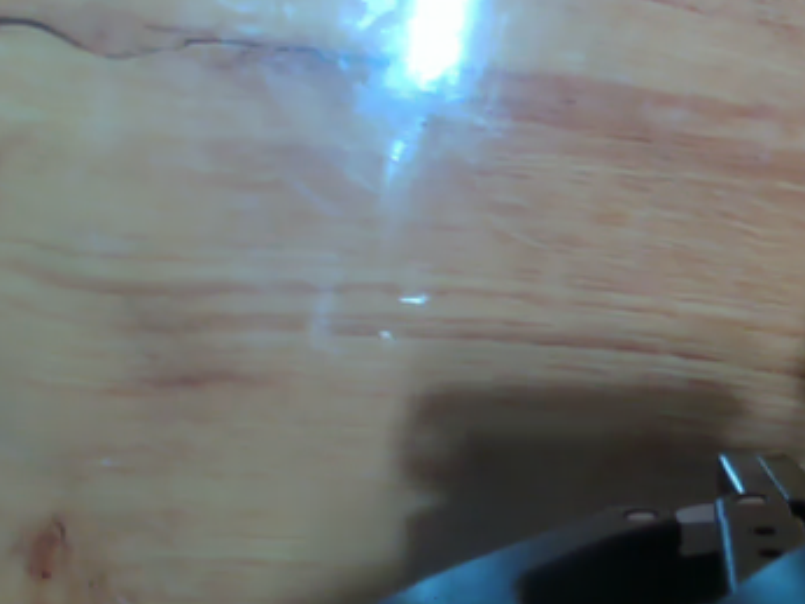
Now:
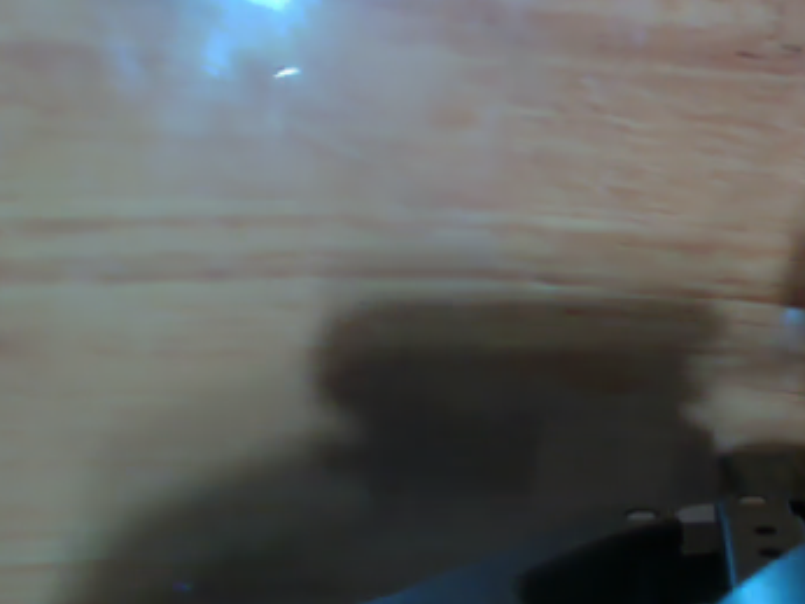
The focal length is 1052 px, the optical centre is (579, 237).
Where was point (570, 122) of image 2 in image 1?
[704, 225]
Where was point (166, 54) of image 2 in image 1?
[392, 157]
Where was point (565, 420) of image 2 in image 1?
[686, 476]
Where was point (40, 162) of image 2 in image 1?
[290, 236]
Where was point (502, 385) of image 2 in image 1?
[636, 441]
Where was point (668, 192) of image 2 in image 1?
[782, 287]
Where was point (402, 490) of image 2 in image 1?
[548, 524]
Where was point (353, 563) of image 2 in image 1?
hidden
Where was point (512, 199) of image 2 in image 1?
[653, 286]
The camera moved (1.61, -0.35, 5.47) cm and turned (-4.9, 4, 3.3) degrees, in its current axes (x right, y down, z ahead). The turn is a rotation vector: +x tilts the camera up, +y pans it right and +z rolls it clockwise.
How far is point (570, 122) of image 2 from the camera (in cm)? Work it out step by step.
Same point in image 1: (704, 225)
Lens distortion: small
Corrected for the turn = (704, 225) rotated by (4.9, -4, -3.3) degrees = (627, 130)
Parallax in x = 627 - 570 = 57 px
Pixels from centre = 627 - 579 = 48 px
Depth = (focal length * move right - pixels from centre * move ahead) / parallax = (1052 * 1.61 - 48 * 5.47) / 57 = (1693.72 - 262.56) / 57 = 1431.16 / 57 = 25.1 cm
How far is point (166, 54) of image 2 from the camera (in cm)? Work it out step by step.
Same point in image 1: (392, 157)
Lens distortion: small
Corrected for the turn = (392, 157) rotated by (4.9, -4, -3.3) degrees = (306, 77)
Parallax in x = 306 - 166 = 140 px
Pixels from centre = 306 - 579 = -273 px
Depth = (focal length * move right - pixels from centre * move ahead) / parallax = (1052 * 1.61 - (-273) * 5.47) / 140 = (1693.72 - (-1493.31)) / 140 = 3187.03 / 140 = 22.8 cm
